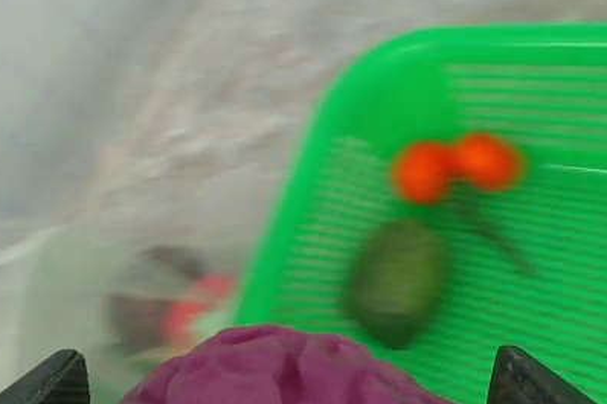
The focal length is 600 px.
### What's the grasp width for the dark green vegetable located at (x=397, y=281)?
About 5.0 cm, judging by the image.

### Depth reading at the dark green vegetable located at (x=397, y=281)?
32.9 cm, roughly.

